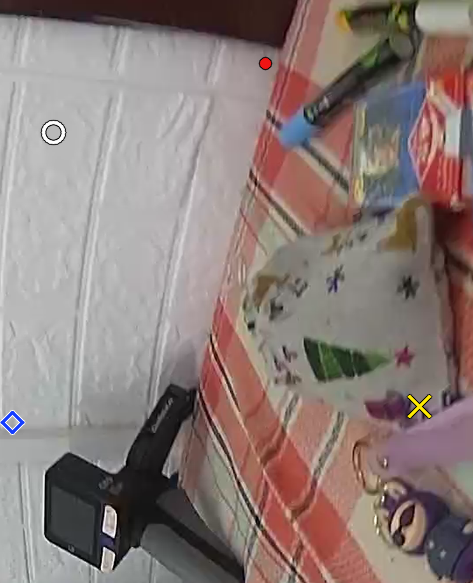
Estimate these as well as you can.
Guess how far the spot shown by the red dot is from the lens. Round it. 0.49m
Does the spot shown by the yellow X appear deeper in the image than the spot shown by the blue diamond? No
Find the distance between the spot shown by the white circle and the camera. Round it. 0.47m
